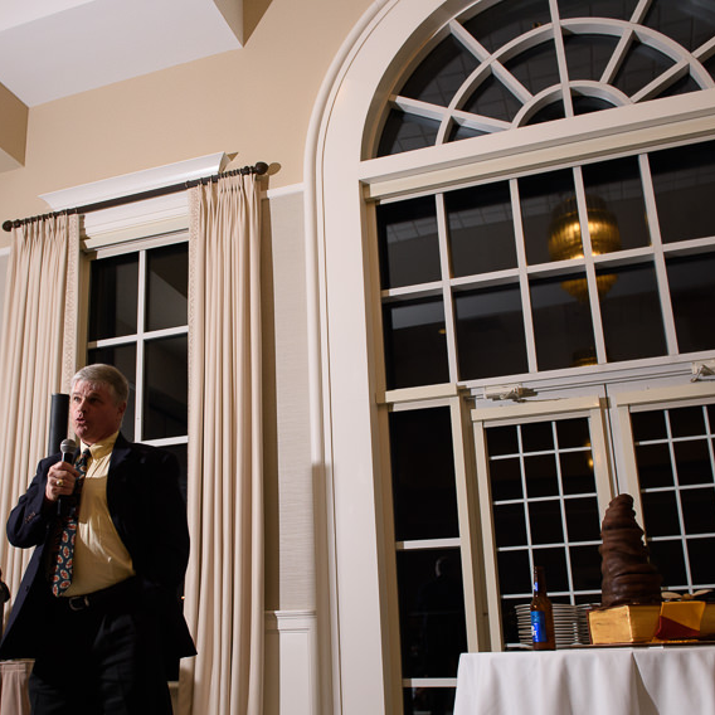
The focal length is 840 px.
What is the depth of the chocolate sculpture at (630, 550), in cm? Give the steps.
Endpoints: (627, 494), (632, 605)
Real size ≈ 26.6 cm
Apparent size = √((632 - 627)² + (605 - 494)²) = 111 px
Depth = focal length × real size / apparent size = 840 × 26.6 / 111 = 201.3 cm
